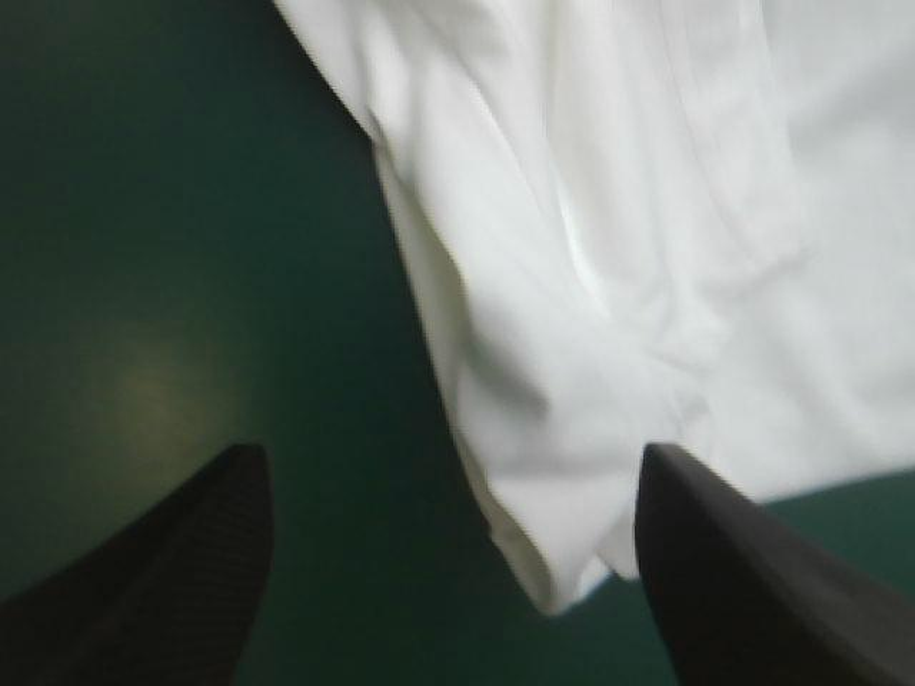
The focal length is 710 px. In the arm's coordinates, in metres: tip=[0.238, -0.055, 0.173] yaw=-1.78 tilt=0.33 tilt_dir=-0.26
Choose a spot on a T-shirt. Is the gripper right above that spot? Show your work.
T-shirt: at (649, 199)
Spot straight below the gripper: (452, 405)
Gap right in the picture: about 0.058 m
Gap up in the picture: about 0.058 m
Picture right, in the arm's axes = (cos(yaw), sin(yaw)) = (cos(-1.78), sin(-1.78)) = (-0.208, -0.978)
Picture up, in the arm's axes = (-sin(yaw), cos(yaw)) = (0.978, -0.208)
Move = gap right * picture right + gap up * picture up = 0.058 * (-0.208, -0.978) + 0.058 * (0.978, -0.208) = (0.045, -0.069) m
Target = tip + move = (0.238, -0.055) + (0.045, -0.069) = (0.283, -0.124) m
Distance to move = sqrt(0.045^2 + (-0.069)^2) = 0.082 m
Lined up (within 0.02 m)? 0.082 >= 0.02, so no
